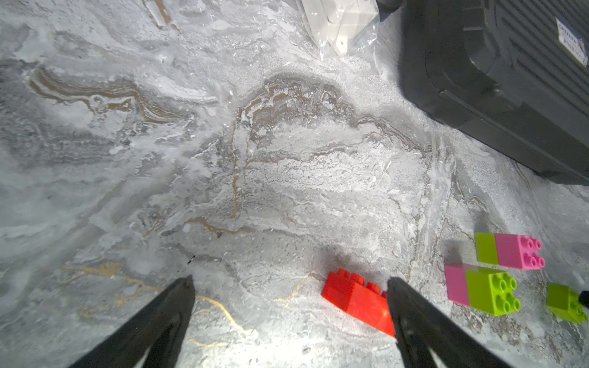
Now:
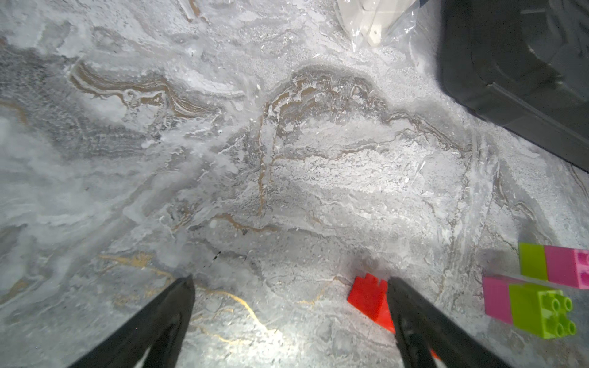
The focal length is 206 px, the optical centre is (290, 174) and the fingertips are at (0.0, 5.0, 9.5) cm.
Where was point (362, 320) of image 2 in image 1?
[337, 314]
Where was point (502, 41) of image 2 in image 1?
[449, 53]
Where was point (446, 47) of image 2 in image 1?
[405, 57]
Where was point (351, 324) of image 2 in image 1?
[326, 318]
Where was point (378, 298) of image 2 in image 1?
[349, 291]
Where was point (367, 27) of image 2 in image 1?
[333, 38]
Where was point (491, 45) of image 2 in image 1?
[441, 57]
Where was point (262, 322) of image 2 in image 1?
[239, 323]
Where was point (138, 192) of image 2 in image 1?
[106, 199]
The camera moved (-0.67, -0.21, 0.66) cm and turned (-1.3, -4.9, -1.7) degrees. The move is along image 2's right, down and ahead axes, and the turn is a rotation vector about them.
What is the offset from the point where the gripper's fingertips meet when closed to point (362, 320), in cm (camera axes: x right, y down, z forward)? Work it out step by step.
Same point in image 1: (337, 314)
Lens distortion: small
Without the rotation = (337, 314) rotated by (1.3, 4.9, 1.7) degrees = (351, 312)
Parallax in x = 351 - 362 = -11 px
Pixels from centre = 351 - 290 = 61 px
Depth = (focal length * move right - pixels from centre * move ahead) / parallax = (206 * (-0.67) - 61 * 0.66) / (-11) = (-138.02 - 40.26) / (-11) = -178.28 / (-11) = 16.2 cm
Right of the camera: about 5.7 cm
Down from the camera: about 10.8 cm
Offset = (right, down, depth) - fingertips = (5.7, 10.8, 16.2) - (0.0, 5.0, 9.5) = (5.7, 5.8, 6.7) cm
Between the fingers? no
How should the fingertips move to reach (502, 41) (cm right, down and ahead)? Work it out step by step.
Same point in image 1: (449, 53)
Lens distortion: small
Without the rotation = (449, 53) rotated by (1.3, 4.9, 1.7) degrees = (486, 43)
Parallax in x = 486 - 502 = -16 px
Pixels from centre = 486 - 290 = 196 px
Depth = (focal length * move right - pixels from centre * move ahead) / parallax = (206 * (-0.67) - 196 * 0.66) / (-16) = (-138.02 - 129.36) / (-16) = -267.38 / (-16) = 16.7 cm
Right of the camera: about 17.3 cm
Down from the camera: about -10.1 cm
Offset = (right, down, depth) - fingertips = (17.3, -10.1, 16.7) - (0.0, 5.0, 9.5) = (17.3, -15.1, 7.2) cm
Between the fingers? no
